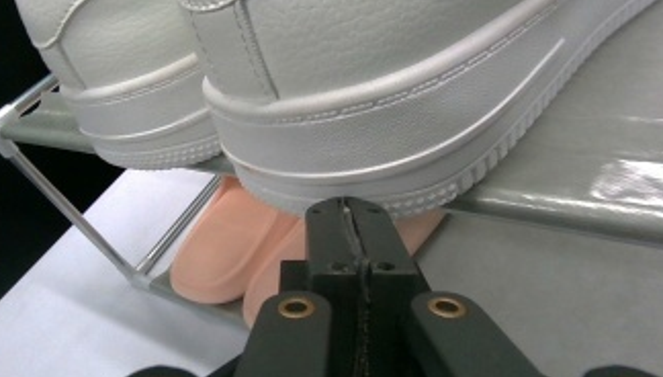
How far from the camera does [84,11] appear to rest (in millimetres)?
137

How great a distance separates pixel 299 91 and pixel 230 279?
27.2cm

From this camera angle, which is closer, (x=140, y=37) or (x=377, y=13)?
(x=377, y=13)

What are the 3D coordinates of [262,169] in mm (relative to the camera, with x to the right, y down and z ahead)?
(-21, -6, 136)

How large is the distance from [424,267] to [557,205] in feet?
0.745

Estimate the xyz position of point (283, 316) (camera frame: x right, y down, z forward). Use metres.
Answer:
(-0.007, 0.020, 0.067)

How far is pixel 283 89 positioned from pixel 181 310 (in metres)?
0.324

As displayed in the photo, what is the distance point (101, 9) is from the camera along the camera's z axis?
137mm

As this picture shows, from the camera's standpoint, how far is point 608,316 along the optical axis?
27.1 centimetres

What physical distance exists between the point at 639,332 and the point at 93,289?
45.0cm

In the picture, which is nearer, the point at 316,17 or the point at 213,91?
the point at 316,17

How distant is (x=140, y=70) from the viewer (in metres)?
0.148

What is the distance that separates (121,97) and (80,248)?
409 mm

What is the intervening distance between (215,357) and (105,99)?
0.792ft

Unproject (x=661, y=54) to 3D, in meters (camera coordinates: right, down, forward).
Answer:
(0.101, -0.041, 0.144)

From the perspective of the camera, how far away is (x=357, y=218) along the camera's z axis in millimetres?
101

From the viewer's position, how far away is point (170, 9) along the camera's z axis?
0.141m

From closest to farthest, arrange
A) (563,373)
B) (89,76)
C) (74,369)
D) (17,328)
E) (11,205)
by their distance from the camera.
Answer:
1. (89,76)
2. (563,373)
3. (74,369)
4. (17,328)
5. (11,205)

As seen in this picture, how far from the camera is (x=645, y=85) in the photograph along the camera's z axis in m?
0.136

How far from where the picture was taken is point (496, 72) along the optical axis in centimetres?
12.1

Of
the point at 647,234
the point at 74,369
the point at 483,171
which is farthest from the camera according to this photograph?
the point at 74,369

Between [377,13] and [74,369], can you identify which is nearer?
[377,13]

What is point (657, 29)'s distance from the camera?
153 millimetres
